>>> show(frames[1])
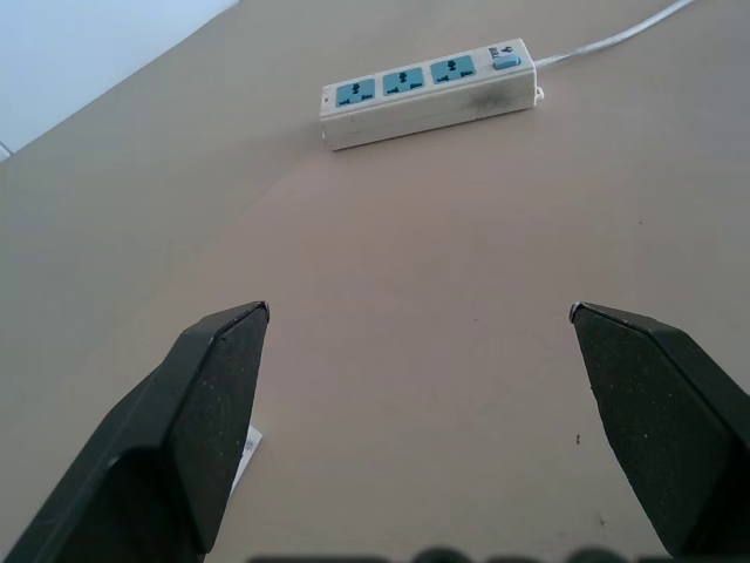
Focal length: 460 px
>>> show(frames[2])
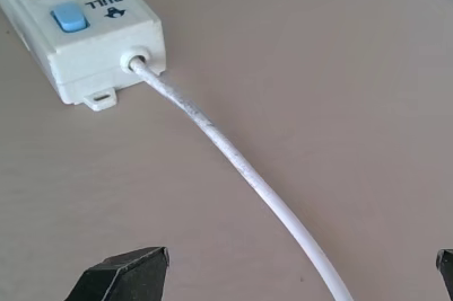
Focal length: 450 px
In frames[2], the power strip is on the left.
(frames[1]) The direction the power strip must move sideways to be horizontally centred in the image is left.
